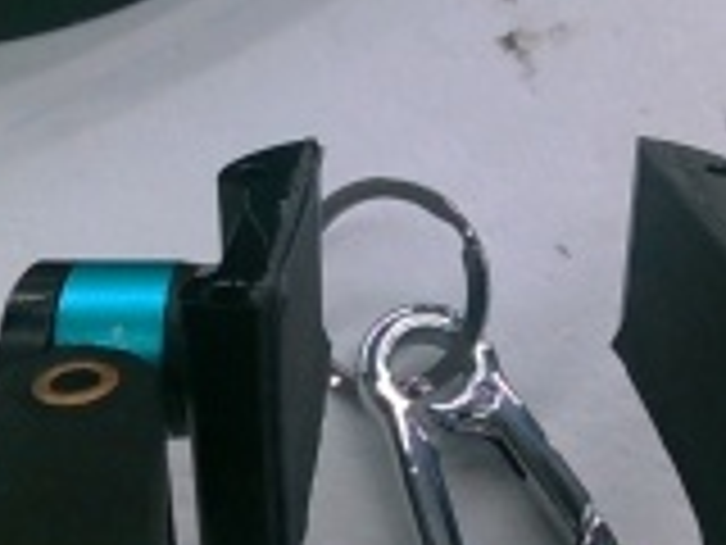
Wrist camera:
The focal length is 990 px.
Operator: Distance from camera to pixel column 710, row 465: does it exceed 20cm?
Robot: no
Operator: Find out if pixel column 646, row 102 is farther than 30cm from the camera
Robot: no
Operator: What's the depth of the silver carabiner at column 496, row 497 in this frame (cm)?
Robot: The depth is 12.8cm.
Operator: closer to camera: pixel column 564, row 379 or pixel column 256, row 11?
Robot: Pretty sure it's pixel column 564, row 379.
